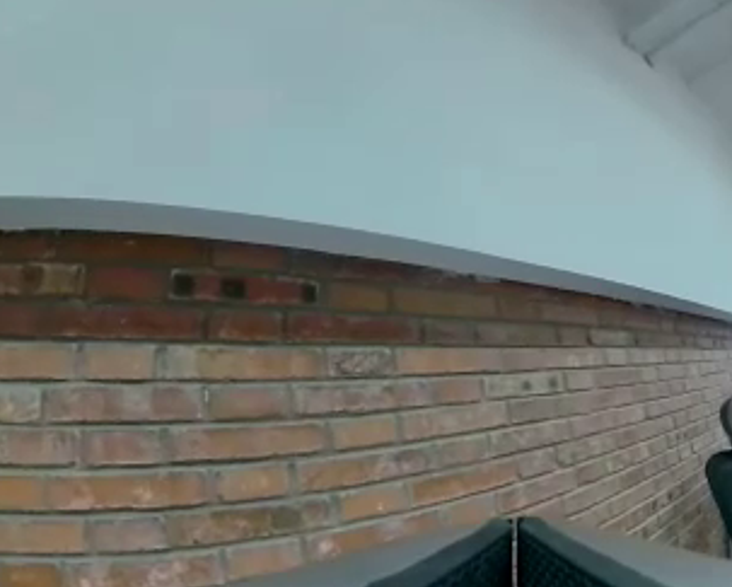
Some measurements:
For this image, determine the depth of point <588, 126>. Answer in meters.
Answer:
0.866m
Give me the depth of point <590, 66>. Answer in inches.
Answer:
40.2in
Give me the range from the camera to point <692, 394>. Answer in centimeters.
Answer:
90.8cm
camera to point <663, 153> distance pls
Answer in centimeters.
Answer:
106.8cm
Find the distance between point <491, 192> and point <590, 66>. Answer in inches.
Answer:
34.7in
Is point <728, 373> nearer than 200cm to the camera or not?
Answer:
yes
